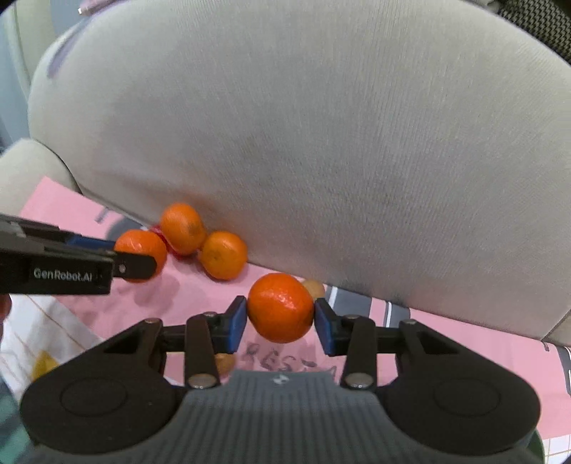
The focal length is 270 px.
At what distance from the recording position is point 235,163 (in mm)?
201

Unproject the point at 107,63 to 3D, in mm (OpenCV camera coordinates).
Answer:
(-205, -196, 196)

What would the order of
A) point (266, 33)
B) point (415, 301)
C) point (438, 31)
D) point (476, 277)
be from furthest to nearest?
point (415, 301) → point (476, 277) → point (266, 33) → point (438, 31)

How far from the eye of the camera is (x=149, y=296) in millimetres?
224

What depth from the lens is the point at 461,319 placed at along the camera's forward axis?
0.21 meters

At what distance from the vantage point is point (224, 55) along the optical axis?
0.17 meters

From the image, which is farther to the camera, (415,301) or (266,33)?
(415,301)

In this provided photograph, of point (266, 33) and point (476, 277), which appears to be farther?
point (476, 277)

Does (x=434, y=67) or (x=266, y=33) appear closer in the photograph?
(x=434, y=67)

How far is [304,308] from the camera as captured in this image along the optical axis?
0.13 meters

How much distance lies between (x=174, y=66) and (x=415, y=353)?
253 mm

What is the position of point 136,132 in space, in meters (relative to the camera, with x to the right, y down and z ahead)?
(-0.153, -0.105, 0.218)

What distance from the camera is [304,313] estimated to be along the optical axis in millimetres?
129

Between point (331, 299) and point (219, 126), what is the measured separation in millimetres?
173

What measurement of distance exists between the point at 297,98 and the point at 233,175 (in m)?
0.08

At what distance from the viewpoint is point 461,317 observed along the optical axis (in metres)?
0.20

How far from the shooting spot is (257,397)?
0.162 feet

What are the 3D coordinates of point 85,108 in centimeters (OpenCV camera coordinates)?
(-26.1, -16.5, 23.1)

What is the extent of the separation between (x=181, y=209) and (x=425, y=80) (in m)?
0.22

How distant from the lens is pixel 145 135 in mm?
217

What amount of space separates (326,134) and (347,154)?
2.0 cm

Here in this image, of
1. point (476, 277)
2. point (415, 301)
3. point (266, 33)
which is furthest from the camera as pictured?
point (415, 301)

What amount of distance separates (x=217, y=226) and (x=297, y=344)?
0.416 feet
